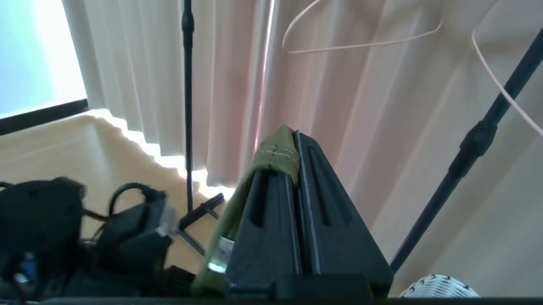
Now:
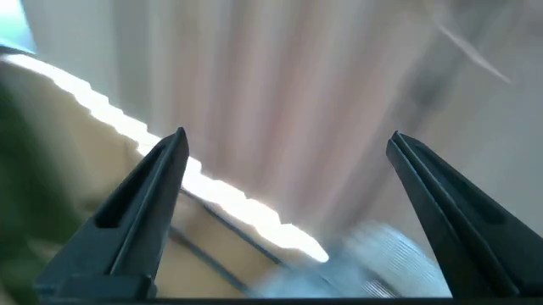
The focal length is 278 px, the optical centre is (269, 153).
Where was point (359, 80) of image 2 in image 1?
[398, 119]
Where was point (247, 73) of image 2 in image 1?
[287, 114]
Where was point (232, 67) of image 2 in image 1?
[273, 109]
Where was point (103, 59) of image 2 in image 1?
[156, 105]
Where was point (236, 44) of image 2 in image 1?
[276, 89]
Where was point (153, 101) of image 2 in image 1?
[198, 140]
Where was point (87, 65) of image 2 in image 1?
[141, 110]
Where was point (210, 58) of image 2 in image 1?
[252, 101]
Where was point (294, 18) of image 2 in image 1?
[332, 64]
